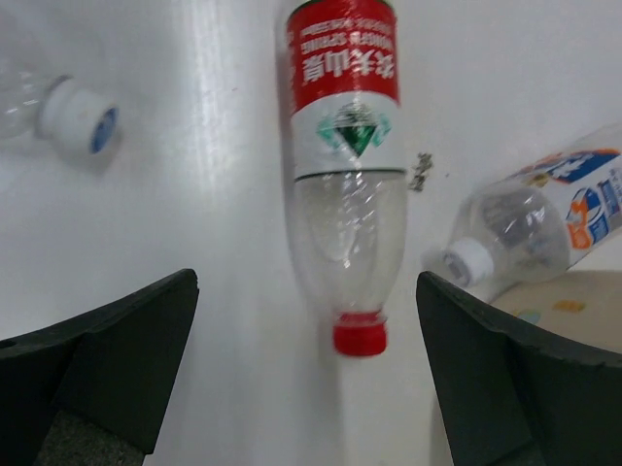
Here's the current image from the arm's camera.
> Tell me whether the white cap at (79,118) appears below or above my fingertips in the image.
above
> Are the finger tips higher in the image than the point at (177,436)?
yes
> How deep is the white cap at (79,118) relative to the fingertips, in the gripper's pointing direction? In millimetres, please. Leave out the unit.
64
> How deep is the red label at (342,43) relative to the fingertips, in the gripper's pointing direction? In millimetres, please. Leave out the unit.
112
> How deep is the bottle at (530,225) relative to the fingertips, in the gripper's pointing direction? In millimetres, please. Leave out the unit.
77
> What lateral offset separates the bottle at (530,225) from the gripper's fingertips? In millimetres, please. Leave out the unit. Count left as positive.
-139
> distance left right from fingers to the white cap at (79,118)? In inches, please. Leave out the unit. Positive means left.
4.0
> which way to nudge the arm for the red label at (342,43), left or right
right
